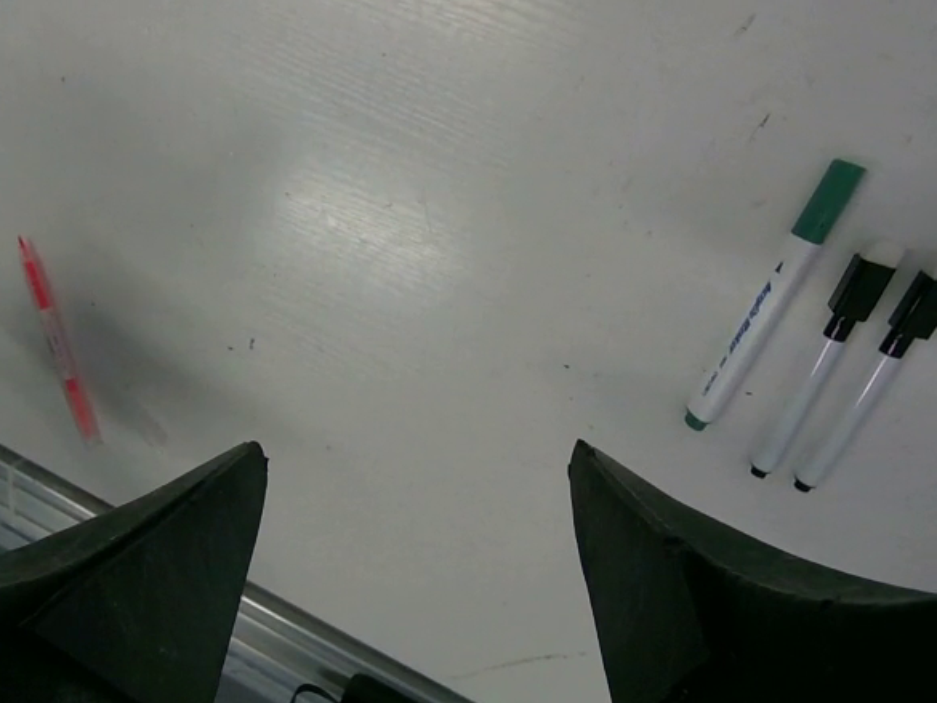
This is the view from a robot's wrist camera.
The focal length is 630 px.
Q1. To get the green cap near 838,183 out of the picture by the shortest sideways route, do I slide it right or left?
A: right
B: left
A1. A

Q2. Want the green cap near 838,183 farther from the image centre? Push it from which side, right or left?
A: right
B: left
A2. B

